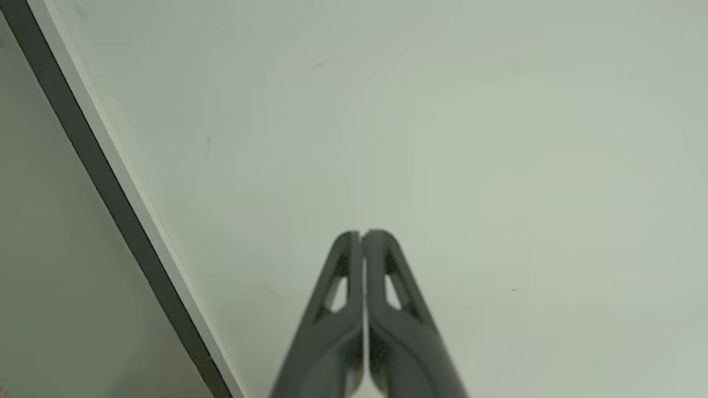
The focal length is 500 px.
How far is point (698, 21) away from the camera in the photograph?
55.3 centimetres

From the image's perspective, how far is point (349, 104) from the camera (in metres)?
0.64

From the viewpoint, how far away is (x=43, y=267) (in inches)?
24.57

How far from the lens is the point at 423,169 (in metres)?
0.68

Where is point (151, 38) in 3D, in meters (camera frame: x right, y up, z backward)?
(-0.255, 0.201, -0.615)

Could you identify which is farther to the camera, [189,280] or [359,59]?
[189,280]

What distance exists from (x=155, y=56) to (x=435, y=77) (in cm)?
35.7

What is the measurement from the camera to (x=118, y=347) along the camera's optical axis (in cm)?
74.2

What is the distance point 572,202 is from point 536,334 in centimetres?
26.7

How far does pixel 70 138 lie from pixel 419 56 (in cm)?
50.1

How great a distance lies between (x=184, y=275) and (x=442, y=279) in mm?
427

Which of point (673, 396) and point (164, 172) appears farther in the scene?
point (673, 396)

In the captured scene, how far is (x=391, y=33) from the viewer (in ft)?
1.94

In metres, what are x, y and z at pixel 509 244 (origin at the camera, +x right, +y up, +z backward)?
(0.233, -0.070, -0.740)

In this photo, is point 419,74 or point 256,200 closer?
point 419,74

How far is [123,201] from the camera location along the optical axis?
74.4 cm

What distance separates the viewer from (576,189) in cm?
68.1

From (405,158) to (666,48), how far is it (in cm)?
33.7

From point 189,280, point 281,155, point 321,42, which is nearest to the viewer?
point 321,42

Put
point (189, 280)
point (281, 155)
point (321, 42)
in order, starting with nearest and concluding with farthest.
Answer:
point (321, 42) < point (281, 155) < point (189, 280)

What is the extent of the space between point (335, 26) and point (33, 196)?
441 mm

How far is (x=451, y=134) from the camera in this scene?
25.75 inches

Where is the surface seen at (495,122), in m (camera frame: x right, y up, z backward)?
(0.183, 0.099, -0.640)
